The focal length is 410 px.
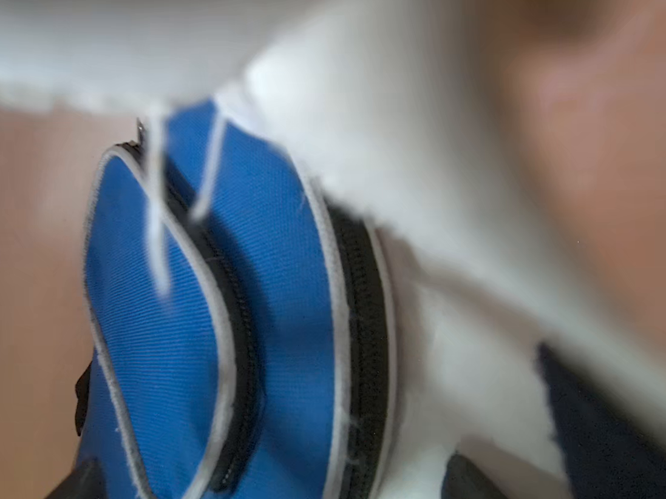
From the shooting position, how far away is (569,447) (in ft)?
0.291

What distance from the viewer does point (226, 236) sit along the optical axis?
0.347 feet

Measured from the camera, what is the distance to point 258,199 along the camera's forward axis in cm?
10.1

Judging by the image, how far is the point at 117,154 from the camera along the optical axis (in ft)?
0.414

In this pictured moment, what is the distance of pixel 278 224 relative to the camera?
0.099 meters

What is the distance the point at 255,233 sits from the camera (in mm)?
102
